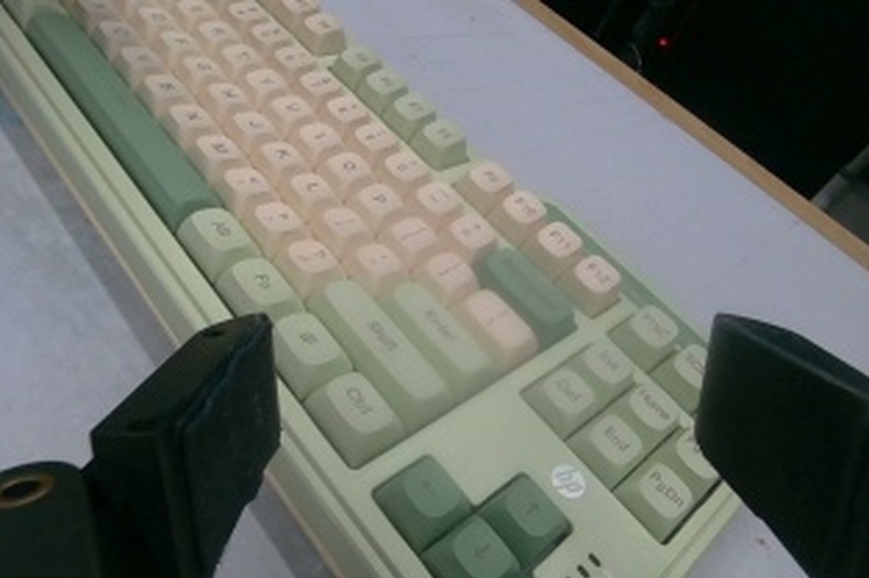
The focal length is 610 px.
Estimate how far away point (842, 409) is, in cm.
7.1
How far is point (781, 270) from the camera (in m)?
0.342
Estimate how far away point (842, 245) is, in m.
0.418
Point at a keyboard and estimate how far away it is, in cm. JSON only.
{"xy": [503, 493], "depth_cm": 15.7}
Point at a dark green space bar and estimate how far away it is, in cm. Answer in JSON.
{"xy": [170, 182], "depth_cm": 18.8}
